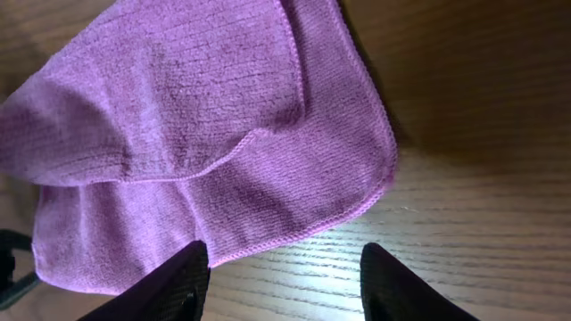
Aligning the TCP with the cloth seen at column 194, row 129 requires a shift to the left.
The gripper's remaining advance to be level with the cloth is 9.7 cm.
